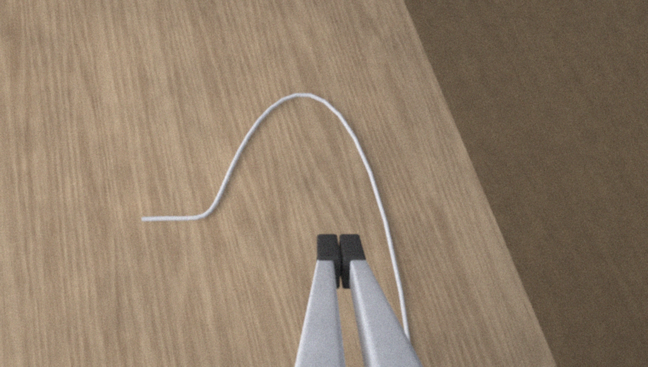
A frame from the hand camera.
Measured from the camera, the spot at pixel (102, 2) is 37.0 centimetres away.
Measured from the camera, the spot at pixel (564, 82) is 131.6 centimetres away.
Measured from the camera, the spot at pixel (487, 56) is 128.4 centimetres away.
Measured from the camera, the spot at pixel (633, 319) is 107.8 centimetres away.
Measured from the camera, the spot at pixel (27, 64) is 33.6 centimetres away.
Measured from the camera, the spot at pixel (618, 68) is 139.1 centimetres away.
